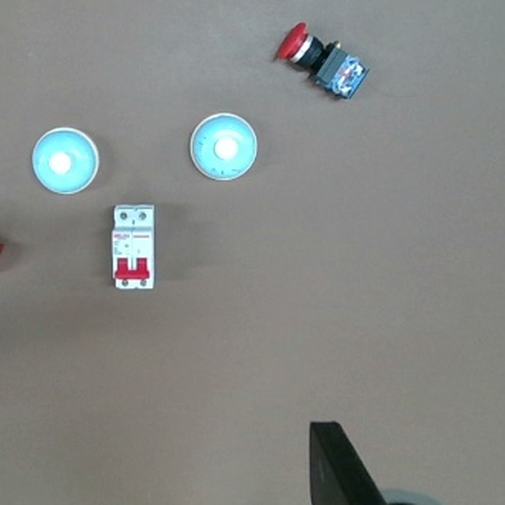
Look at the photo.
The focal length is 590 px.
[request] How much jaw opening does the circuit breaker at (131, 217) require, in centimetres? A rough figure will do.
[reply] Just about 4 cm.
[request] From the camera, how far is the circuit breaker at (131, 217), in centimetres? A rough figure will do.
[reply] Roughly 55 cm.
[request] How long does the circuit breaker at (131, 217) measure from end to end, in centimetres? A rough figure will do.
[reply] Around 8 cm long.
